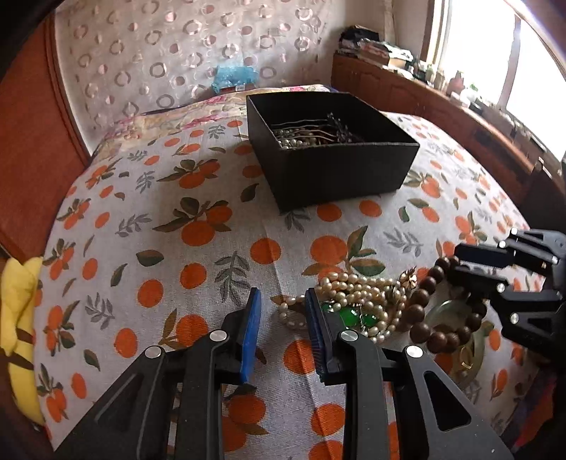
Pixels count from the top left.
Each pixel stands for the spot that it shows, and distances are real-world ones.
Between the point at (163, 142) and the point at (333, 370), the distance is 30.5 cm.
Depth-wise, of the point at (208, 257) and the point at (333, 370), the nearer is the point at (333, 370).
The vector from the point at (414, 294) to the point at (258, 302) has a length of 10.1 cm.
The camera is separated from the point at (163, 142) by 23.9 cm.
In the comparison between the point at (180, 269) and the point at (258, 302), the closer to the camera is the point at (258, 302).
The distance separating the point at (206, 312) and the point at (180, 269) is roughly 3.8 cm.
